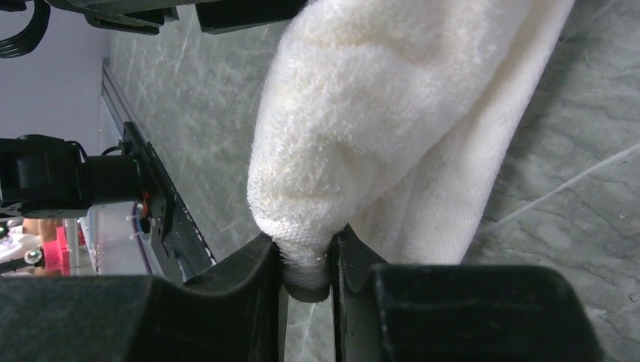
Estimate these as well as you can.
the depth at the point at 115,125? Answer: 55.3 centimeters
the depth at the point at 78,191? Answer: 36.5 centimeters
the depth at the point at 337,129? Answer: 10.0 centimeters
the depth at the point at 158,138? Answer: 40.7 centimeters
